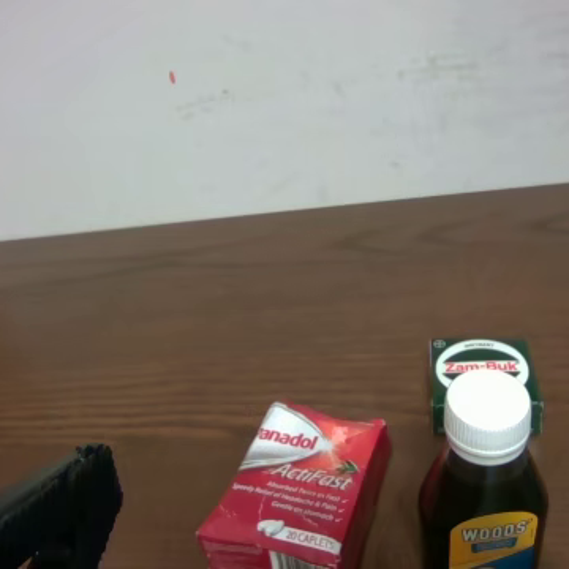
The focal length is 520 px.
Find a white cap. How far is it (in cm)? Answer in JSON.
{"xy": [487, 413], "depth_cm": 17.7}
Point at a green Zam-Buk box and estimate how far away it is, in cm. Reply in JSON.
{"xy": [459, 356], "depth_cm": 32.8}
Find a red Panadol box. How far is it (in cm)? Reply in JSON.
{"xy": [290, 520], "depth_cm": 23.5}
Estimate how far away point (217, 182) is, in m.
0.60
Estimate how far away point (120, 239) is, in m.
0.62
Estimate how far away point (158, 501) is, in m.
0.29
